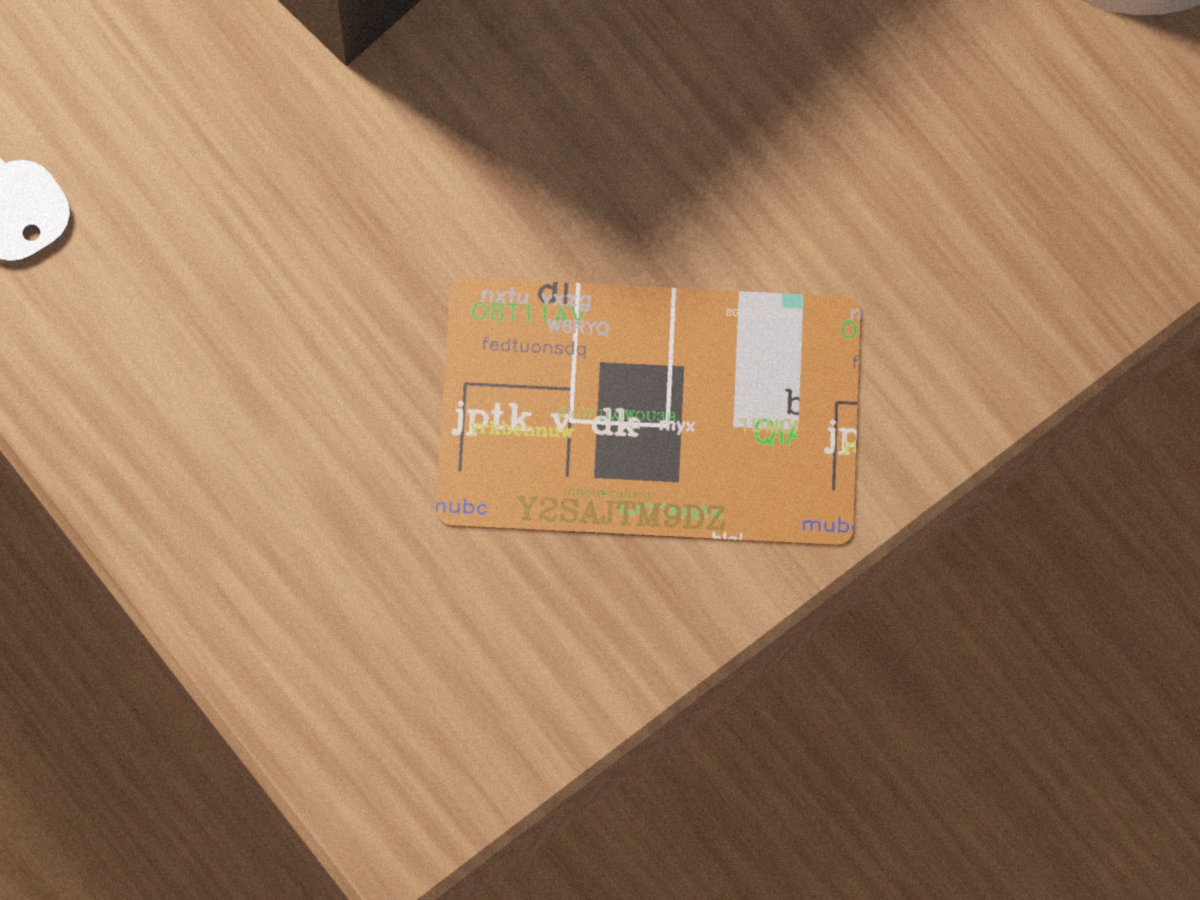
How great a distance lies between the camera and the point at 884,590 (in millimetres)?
1611

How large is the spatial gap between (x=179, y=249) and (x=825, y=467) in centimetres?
14.3

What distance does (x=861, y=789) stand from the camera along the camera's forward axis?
5.211 ft

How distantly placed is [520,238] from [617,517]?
0.212 feet

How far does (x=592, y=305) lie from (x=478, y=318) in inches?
0.94

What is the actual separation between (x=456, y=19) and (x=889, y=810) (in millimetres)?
737

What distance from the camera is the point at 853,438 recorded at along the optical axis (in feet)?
2.86

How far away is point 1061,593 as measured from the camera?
161.2 cm

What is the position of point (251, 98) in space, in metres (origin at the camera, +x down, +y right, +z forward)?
(-0.075, -0.074, 0.894)

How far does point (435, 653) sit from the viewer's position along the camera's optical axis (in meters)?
0.86

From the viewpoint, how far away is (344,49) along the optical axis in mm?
887

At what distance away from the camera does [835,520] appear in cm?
86.6

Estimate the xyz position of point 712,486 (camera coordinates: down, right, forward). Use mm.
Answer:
(8, 23, 868)

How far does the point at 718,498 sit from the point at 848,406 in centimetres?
3.4

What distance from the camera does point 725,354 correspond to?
2.877 feet

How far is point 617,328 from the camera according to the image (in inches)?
34.58

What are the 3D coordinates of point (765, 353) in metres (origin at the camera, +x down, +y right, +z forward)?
(-0.020, 0.034, 0.877)

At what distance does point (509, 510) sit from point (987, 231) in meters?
0.12
